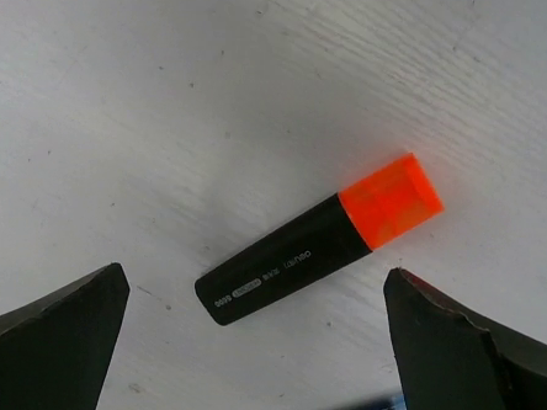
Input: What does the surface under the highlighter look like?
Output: It is a flat, pale white or grey surface with small dark specks and scuff marks.
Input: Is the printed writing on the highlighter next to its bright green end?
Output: No, the highlighter has no green end; its bright end is orange, and the writing is on the black part.
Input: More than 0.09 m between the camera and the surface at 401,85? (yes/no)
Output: Yes.
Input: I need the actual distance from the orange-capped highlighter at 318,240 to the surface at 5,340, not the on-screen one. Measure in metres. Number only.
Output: 0.12
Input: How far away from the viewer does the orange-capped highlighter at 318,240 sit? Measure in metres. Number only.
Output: 0.19
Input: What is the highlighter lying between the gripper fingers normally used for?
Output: It is used to mark important text with bright, see-through ink.
